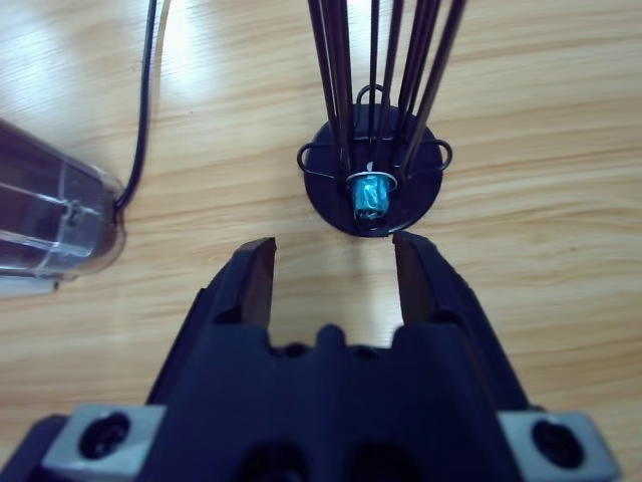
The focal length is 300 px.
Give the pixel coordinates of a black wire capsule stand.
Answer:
(374,187)

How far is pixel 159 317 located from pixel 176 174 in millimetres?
124

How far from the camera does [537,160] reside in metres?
0.24

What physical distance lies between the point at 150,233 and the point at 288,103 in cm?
16.5

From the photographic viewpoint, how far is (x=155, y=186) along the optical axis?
263 millimetres

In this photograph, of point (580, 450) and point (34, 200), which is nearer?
point (580, 450)

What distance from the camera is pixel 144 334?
244 millimetres

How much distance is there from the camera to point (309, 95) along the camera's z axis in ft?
0.86

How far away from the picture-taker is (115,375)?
24.1 cm

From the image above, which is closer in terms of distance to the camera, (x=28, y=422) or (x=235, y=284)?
(x=235, y=284)

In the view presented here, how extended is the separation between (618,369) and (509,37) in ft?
0.92

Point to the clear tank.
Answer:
[55,226]

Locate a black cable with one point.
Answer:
(145, 101)

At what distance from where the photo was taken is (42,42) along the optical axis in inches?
11.82

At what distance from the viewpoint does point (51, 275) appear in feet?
0.78

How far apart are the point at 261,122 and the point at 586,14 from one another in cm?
30.5

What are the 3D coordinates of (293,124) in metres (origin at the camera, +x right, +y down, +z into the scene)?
(-0.031, -0.114, 0.260)

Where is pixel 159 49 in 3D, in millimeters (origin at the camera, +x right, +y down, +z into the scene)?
(-163, -198, 283)

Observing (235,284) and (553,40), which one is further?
(553,40)

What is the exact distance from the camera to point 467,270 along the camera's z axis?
229mm
